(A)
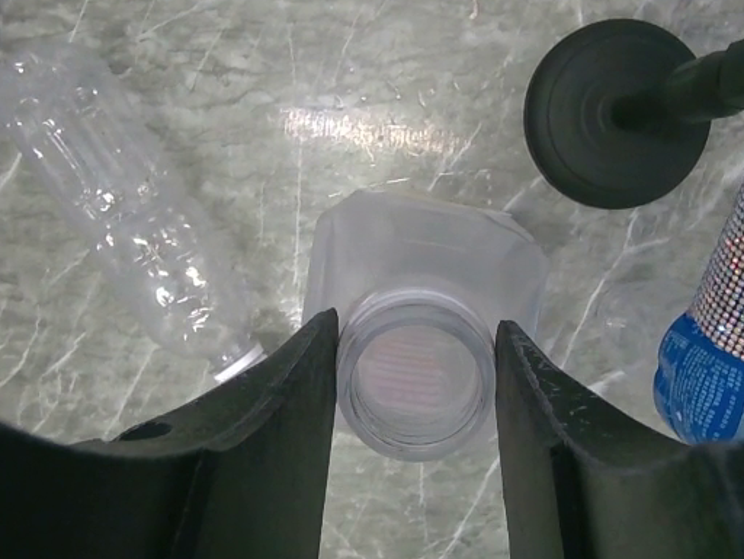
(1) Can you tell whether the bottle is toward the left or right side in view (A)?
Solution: left
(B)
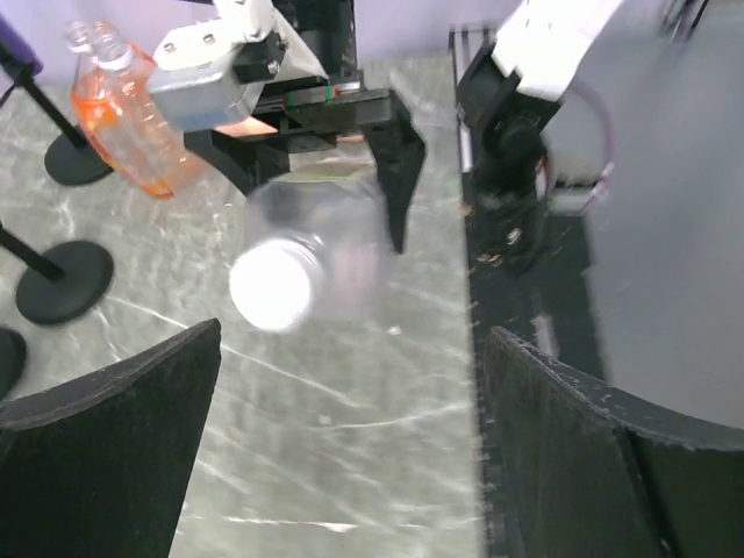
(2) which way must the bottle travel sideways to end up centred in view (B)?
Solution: right
